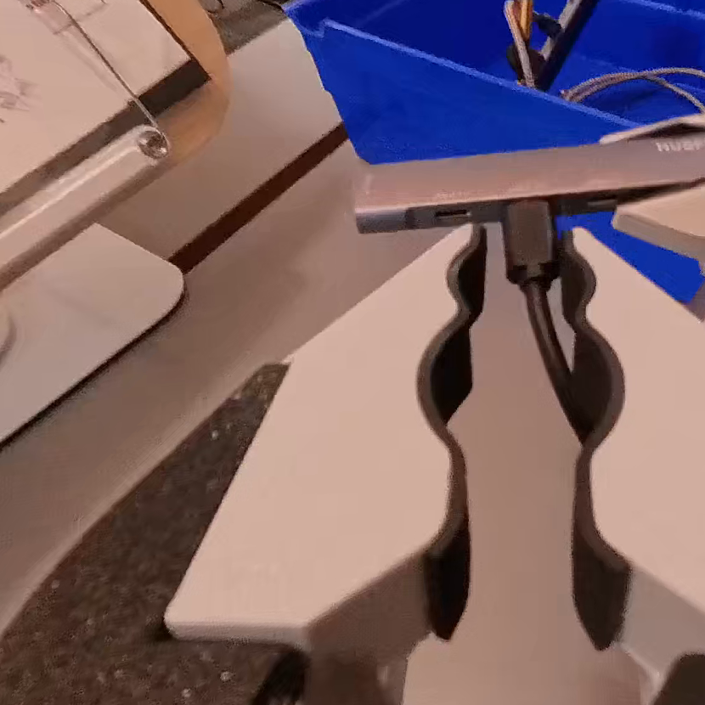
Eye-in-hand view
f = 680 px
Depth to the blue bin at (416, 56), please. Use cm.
32.9 cm

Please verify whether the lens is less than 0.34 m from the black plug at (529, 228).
yes

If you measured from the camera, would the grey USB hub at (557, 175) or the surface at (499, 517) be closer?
the grey USB hub at (557, 175)

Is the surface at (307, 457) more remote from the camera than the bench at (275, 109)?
no

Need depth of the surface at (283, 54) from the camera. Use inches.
23.0 in

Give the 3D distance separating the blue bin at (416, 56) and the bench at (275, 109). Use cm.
21.8 cm

